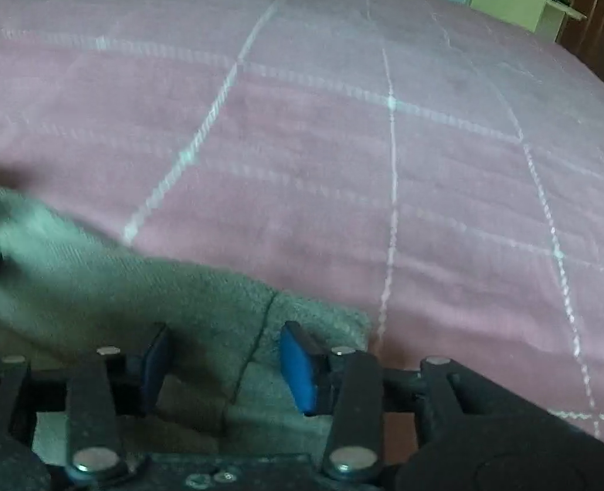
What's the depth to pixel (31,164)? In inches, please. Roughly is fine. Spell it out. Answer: Ten inches.
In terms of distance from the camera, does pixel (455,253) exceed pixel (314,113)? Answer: No.
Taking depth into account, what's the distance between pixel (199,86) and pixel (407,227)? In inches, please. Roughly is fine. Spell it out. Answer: Eight inches.
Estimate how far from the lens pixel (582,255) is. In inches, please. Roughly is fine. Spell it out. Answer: Twelve inches.
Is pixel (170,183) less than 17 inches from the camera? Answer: Yes.
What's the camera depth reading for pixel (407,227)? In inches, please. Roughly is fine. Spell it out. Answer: Eleven inches.
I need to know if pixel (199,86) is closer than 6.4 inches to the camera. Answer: No.
